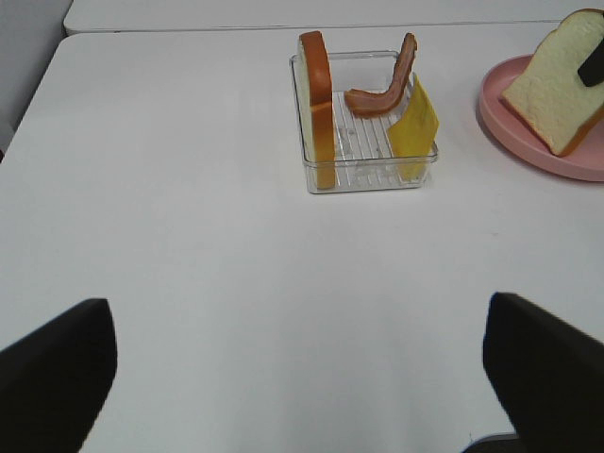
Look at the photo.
Report fingertip-to-yellow cheese slice range.
Answer:
0.411 m
